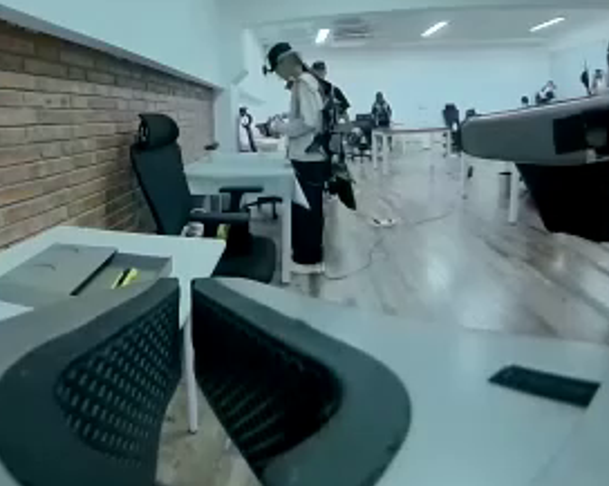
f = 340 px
Figure out the depth difference between the point at x=442, y=155 and the closer point at x=305, y=285
Report lengths in cm. Use a full sentence.
Answer:
With the point at x=305, y=285 set to zero depth, the point at x=442, y=155 sits at 367 cm.
Looking at this photo, what's the depth of the point at x=457, y=75? Report lengths in cm. Use a full sentence.
Answer:
The distance from the camera to the point at x=457, y=75 is 524 cm.
How far from the camera would you say the point at x=296, y=81 is? Report lengths in cm. Use a full sentence.
Answer:
The camera is separated from the point at x=296, y=81 by 207 cm.
Depth comparison between the point at x=220, y=108 and the point at x=139, y=269: which is farther? Use a full sentence.
Answer:
Looking at the point at x=220, y=108 and the point at x=139, y=269, the one further back is the point at x=220, y=108.
How far is the point at x=489, y=225 from where the picture was taken? Report lengths in cm. Use a full sentence.
Answer:
The z-distance from the camera to the point at x=489, y=225 is 336 cm.
